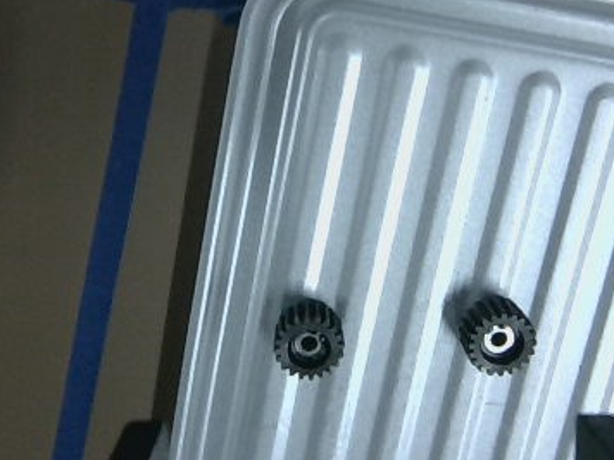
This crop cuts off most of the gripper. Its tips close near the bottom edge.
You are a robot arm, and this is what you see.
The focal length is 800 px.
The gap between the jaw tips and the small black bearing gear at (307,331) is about 3.3 inches.
